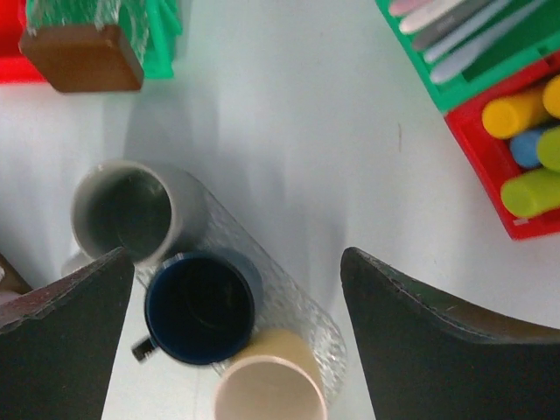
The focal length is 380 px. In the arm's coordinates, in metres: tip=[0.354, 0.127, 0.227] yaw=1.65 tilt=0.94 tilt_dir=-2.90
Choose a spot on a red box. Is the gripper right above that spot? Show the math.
Red box: pixel (485, 149)
Where the gripper would land: (286, 237)
Offset right in the image ≈ 0.162 m
Offset up in the image ≈ 0.071 m
Image right, in the arm's axes = (cos(yaw), sin(yaw)) = (cos(1.65), sin(1.65)) = (-0.079, 0.997)
Image up, in the arm's axes = (-sin(yaw), cos(yaw)) = (-0.997, -0.079)
Move = offset right × image right + offset up × image up = 0.162 × (-0.079, 0.997) + 0.071 × (-0.997, -0.079) = (-0.084, 0.156) m
Target = tip + move = (0.354, 0.127) + (-0.084, 0.156) = (0.270, 0.283) m
Distance to move = √((-0.084)² + 0.156²) = 0.177 m
Lined up (within 0.02 m)? 0.177 ≥ 0.02, so no
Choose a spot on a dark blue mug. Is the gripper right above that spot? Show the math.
Dark blue mug: pixel (204, 292)
Where the gripper would land: (286, 237)
Offset right in the image ≈ -0.078 m
Offset up in the image ≈ -0.054 m
Image right, in the arm's axes = (cos(yaw), sin(yaw)) = (cos(1.65), sin(1.65)) = (-0.079, 0.997)
Image up, in the arm's axes = (-sin(yaw), cos(yaw)) = (-0.997, -0.079)
Move = offset right × image right + offset up × image up = -0.078 × (-0.079, 0.997) + (-0.054) × (-0.997, -0.079) = (0.060, -0.073) m
Target = tip + move = (0.354, 0.127) + (0.060, -0.073) = (0.414, 0.054) m
Distance to move = √(0.060² + (-0.073)²) = 0.094 m
Lined up (within 0.02 m)? 0.094 ≥ 0.02, so no
